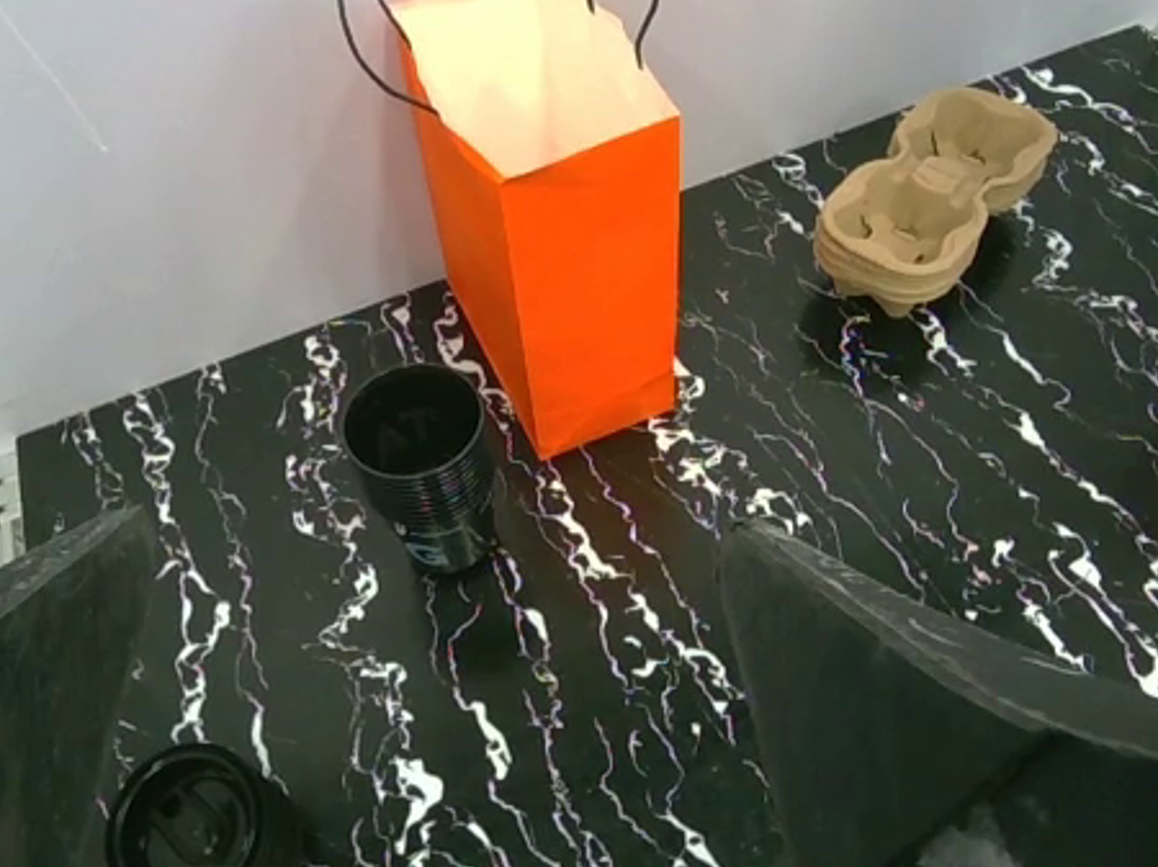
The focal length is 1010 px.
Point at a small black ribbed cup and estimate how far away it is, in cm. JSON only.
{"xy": [418, 423], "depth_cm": 66.9}
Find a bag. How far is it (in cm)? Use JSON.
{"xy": [549, 127], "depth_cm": 57.0}
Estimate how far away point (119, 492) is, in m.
0.802
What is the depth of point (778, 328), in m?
0.791
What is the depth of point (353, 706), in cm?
66.1
